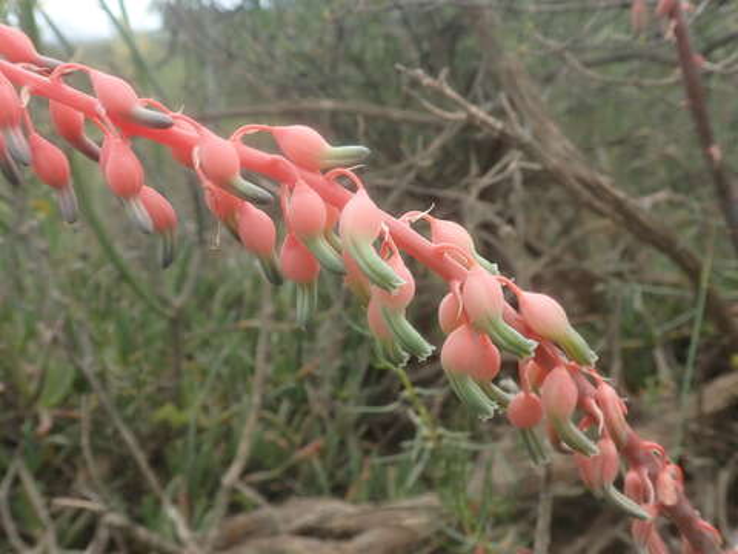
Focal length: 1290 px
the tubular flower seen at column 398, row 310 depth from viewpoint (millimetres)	201
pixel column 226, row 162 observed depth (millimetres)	197
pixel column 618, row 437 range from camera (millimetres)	217
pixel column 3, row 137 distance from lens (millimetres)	203
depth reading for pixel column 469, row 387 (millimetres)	200
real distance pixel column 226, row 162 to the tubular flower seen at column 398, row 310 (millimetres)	35
